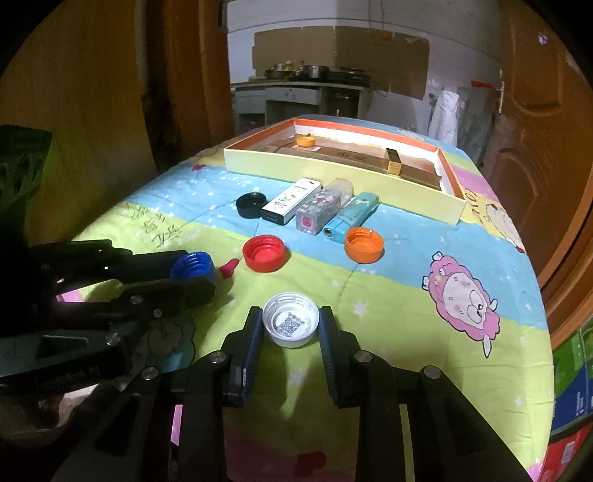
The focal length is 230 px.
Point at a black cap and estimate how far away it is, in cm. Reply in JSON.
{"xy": [250, 204], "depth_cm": 21.5}
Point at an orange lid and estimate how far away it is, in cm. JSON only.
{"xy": [363, 245], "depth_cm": 17.4}
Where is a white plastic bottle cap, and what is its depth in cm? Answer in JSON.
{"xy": [291, 315], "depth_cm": 12.3}
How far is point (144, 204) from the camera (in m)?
0.235
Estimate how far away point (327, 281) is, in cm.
15.5
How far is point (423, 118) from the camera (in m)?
1.592
